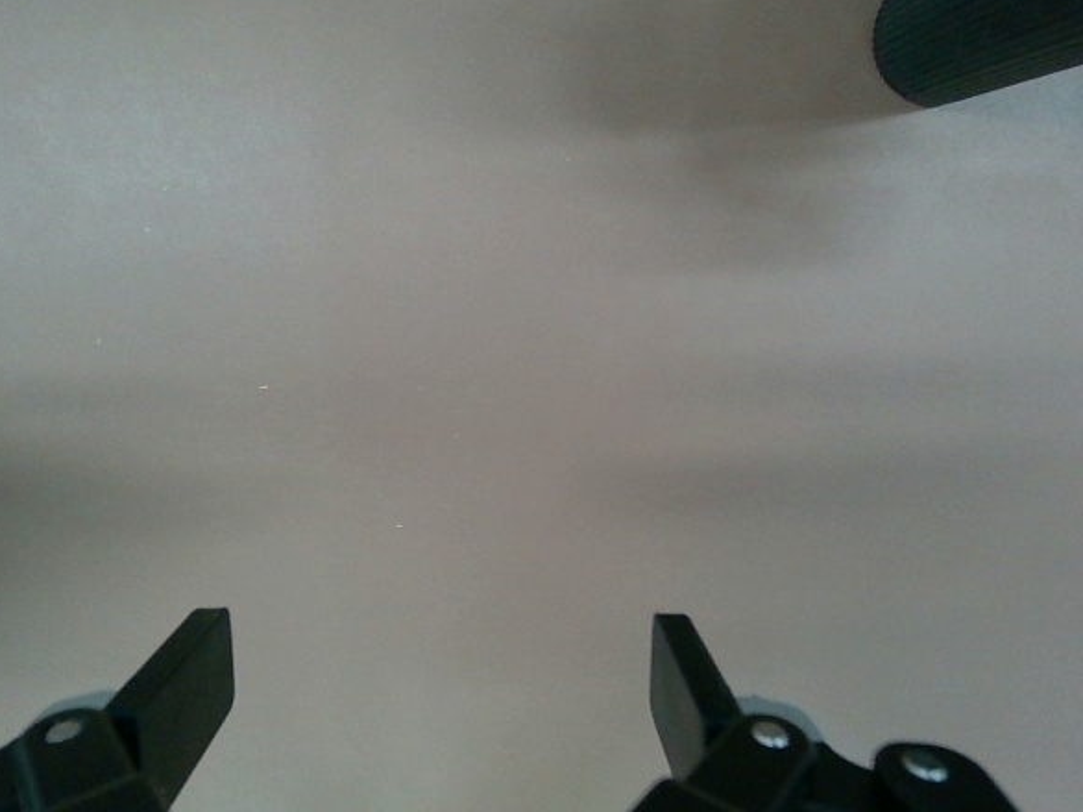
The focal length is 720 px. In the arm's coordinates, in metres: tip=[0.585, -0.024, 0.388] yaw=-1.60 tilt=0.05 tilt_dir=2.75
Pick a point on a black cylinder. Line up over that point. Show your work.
Black cylinder: pixel (985, 17)
Spot straight below the gripper: (486, 366)
Error right in the image: about 0.273 m
Error up in the image: about 0.208 m
Image right, in the arm's axes = (cos(yaw), sin(yaw)) = (cos(-1.60), sin(-1.60)) = (-0.029, -1.000)
Image up, in the arm's axes = (-sin(yaw), cos(yaw)) = (1.000, -0.029)
Move = error right * image right + error up * image up = 0.273 * (-0.029, -1.000) + 0.208 * (1.000, -0.029) = (0.200, -0.279) m
Target = tip + move = (0.585, -0.024) + (0.200, -0.279) = (0.785, -0.303) m
Length of the move = sqrt(0.200^2 + (-0.279)^2) = 0.343 m
Lined up before moving (within 0.02 m)? 0.343 >= 0.02, so no
